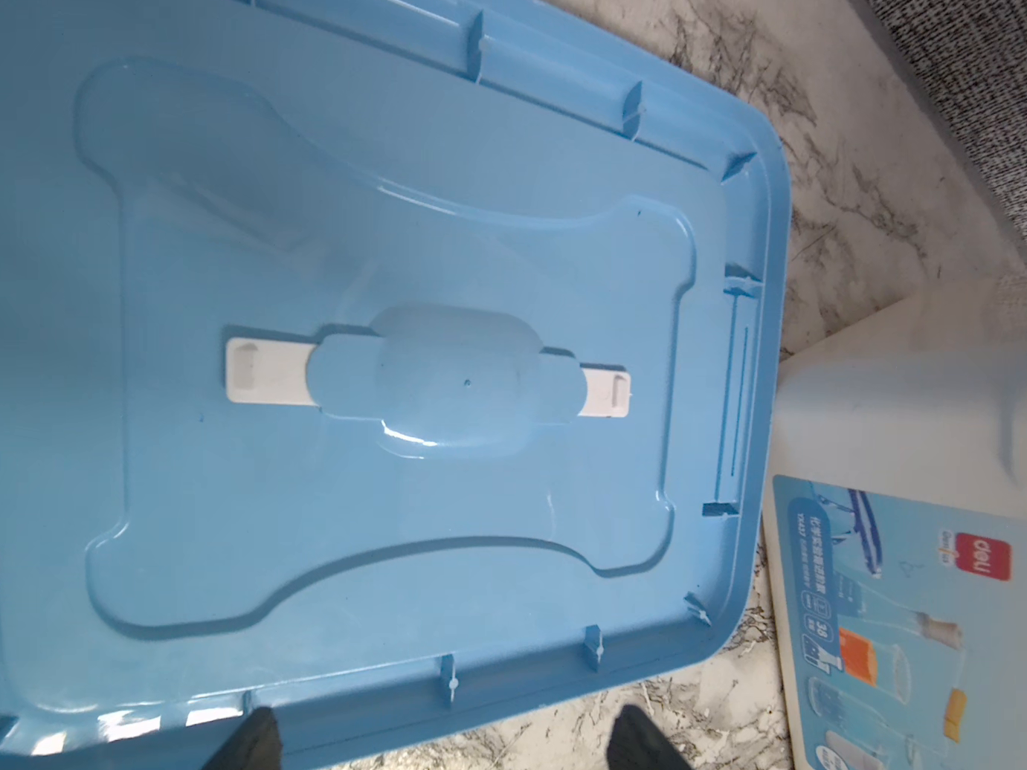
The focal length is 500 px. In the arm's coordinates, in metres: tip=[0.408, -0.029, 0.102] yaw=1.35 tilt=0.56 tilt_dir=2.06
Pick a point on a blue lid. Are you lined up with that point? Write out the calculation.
Blue lid: pixel (403, 226)
Spot straight below the gripper: (324, 581)
Gap right in the picture ~ 0.029 m
Gap up in the picture ~ 0.115 m
Picture right, in the arm's axes = (cos(yaw), sin(yaw)) = (cos(1.35), sin(1.35)) = (0.219, 0.976)
Picture up, in the arm's axes = (-sin(yaw), cos(yaw)) = (-0.976, 0.219)
Move = gap right * picture right + gap up * picture up = 0.029 * (0.219, 0.976) + 0.115 * (-0.976, 0.219) = (-0.106, 0.053) m
Target = tip + move = (0.408, -0.029) + (-0.106, 0.053) = (0.302, 0.024) m
Length of the move = sqrt((-0.106)**2 + 0.053**2) = 0.119 m
Lined up (within 0.02 m)? 0.119 >= 0.02, so no
